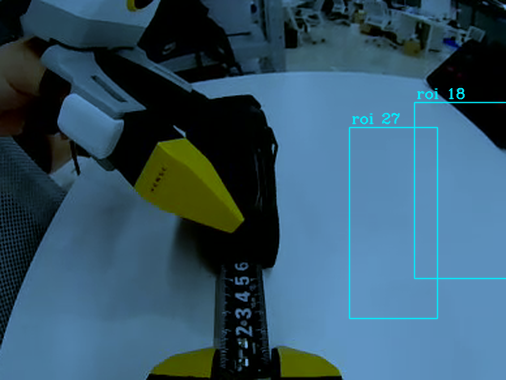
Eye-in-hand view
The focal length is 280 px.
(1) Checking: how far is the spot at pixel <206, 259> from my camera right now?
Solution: 17.4 centimetres
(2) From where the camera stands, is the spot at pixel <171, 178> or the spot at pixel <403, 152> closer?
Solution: the spot at pixel <171, 178>
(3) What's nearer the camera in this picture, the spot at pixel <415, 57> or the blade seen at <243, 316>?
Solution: the blade seen at <243, 316>
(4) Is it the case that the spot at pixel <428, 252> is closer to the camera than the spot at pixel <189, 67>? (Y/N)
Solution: Y
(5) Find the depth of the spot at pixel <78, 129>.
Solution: 10.5 centimetres
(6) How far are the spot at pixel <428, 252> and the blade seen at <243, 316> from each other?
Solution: 13.5 centimetres
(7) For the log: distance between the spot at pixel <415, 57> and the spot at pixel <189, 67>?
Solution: 361.0 centimetres
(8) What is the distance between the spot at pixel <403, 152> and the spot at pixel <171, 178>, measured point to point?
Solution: 23.4 centimetres
